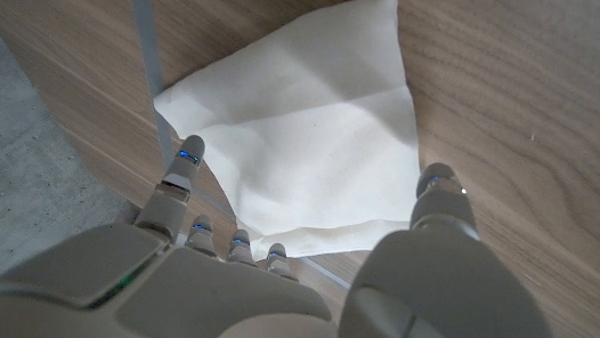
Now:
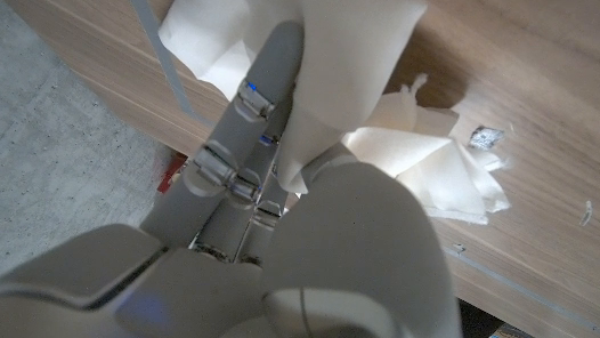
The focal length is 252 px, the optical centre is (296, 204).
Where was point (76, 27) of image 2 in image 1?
[83, 91]
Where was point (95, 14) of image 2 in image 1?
[108, 84]
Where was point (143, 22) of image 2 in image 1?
[151, 94]
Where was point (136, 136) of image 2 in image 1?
[103, 194]
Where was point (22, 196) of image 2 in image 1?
out of view
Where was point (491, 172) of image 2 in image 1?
hidden
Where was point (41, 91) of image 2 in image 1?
[20, 140]
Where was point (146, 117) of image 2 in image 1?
[123, 174]
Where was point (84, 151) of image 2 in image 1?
[44, 202]
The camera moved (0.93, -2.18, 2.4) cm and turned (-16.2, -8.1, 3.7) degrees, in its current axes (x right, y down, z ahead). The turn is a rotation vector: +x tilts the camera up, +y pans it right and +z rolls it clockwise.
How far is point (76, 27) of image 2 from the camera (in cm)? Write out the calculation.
Same point in image 1: (83, 91)
Lens distortion: small, but non-square pixels can throw off triangulation
Estimated depth: about 27.0 cm
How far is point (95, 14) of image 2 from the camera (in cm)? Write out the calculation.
Same point in image 1: (108, 84)
Lens distortion: small, but non-square pixels can throw off triangulation
Estimated depth: about 23.1 cm
